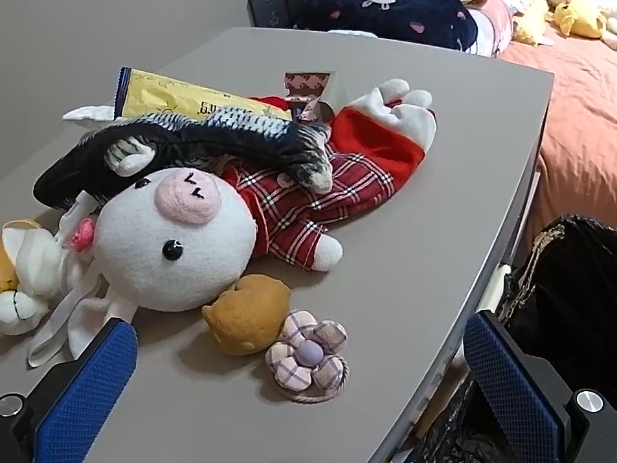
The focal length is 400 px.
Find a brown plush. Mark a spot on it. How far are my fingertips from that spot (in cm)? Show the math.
Where the fingertips would meet: at (304, 315), depth ≈ 12.9 cm
Brown plush: at (248, 313), depth ≈ 18.2 cm
Forward = object depth − fingertip depth = 18.2 − 12.9 = 5.3 cm
Right of the fingertips ≈ -2.6 cm
Down from the fingertips ≈ 1.4 cm
Straight-line distance = √(forward² + right² + down²) = √(5.3² + (-2.6)² + 1.4²) = 6.1 cm
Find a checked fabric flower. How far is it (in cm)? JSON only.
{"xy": [307, 355], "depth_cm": 17.3}
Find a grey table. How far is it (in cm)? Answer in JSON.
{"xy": [196, 452], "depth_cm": 15.7}
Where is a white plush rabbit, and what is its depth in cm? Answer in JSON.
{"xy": [177, 251], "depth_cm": 17.7}
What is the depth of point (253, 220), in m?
0.211
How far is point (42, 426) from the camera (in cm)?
5.9
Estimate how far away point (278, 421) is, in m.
0.165
